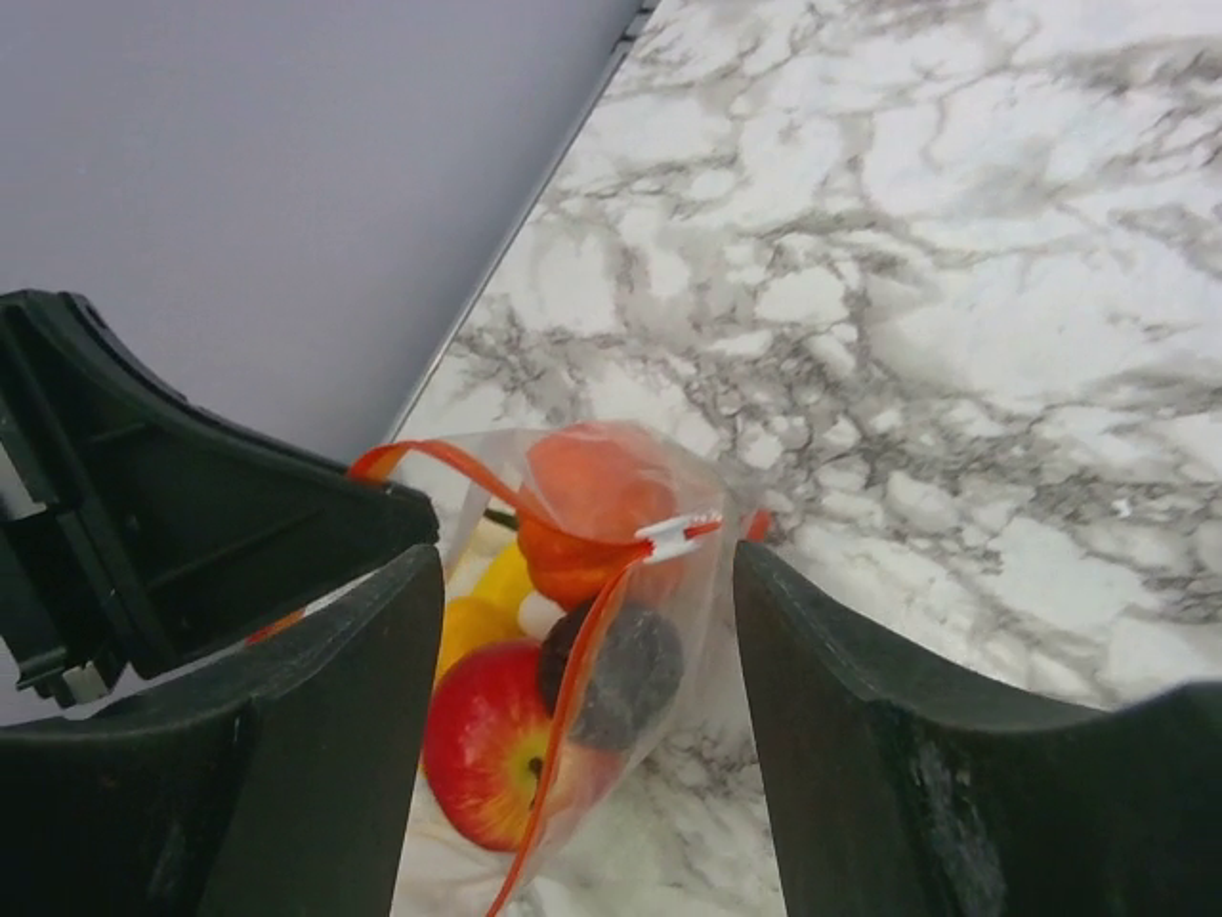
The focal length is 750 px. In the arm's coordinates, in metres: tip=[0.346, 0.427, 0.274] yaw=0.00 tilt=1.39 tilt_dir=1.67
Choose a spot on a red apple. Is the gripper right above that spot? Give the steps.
Red apple: at (487, 746)
Going straight down, the gripper lands at: (874, 730)
Error right in the picture ≈ -0.102 m
Error up in the picture ≈ -0.016 m
Picture right, in the arm's axes = (cos(yaw), sin(yaw)) = (cos(0.00), sin(0.00)) = (1.000, 0.000)
Picture up, in the arm's axes = (-sin(yaw), cos(yaw)) = (0.000, 1.000)
Move = error right × picture right + error up × picture up = -0.102 × (1.000, 0.000) + (-0.016) × (0.000, 1.000) = (-0.102, -0.016) m
New position = tip + move = (0.346, 0.427) + (-0.102, -0.016) = (0.244, 0.411) m
Distance to move = √((-0.102)² + (-0.016)²) = 0.103 m
Lined up (within 0.02 m)? 0.103 ≥ 0.02, so no
